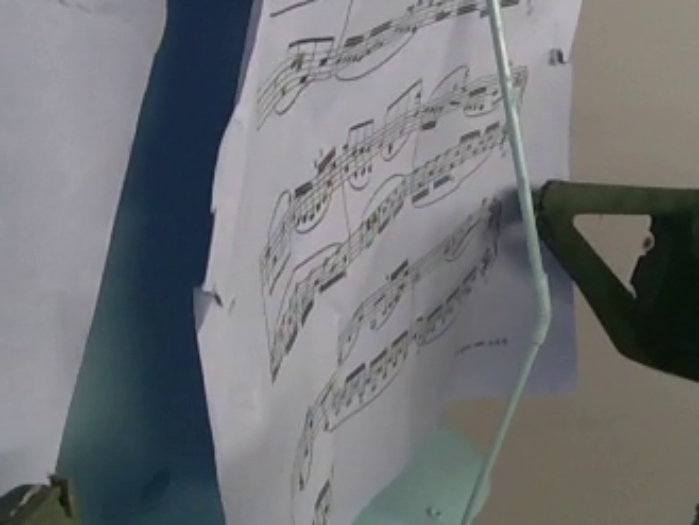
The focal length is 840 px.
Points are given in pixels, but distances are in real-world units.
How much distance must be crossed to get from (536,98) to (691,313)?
0.267ft

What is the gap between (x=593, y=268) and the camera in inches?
10.55

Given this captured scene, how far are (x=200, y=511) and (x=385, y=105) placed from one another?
103 mm

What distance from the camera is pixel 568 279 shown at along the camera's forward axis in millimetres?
270

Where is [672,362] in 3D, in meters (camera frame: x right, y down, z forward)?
(0.103, 0.032, 0.263)

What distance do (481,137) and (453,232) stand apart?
1.09 inches

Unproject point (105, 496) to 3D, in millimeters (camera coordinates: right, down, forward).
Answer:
(-47, 45, 164)

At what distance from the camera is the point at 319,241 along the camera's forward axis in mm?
162

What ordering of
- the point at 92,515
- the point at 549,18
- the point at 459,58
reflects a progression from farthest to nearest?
the point at 549,18 > the point at 459,58 > the point at 92,515

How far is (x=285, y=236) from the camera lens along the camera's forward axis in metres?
0.15

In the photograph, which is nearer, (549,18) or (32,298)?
(32,298)

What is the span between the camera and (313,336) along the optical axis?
0.541ft

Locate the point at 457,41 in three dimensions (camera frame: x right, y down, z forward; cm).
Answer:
(2.7, -5.5, 20.4)

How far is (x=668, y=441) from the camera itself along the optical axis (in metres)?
0.62

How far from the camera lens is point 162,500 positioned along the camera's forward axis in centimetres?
18.3

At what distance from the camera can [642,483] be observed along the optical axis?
0.63 m

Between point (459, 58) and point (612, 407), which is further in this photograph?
point (612, 407)

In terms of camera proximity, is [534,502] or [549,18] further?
[534,502]

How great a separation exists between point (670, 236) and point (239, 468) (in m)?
0.16

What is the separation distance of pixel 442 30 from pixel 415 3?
2.1 cm

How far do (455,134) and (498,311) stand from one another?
73mm

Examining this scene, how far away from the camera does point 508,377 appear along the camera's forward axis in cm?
28.0

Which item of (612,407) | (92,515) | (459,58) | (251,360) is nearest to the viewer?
(251,360)
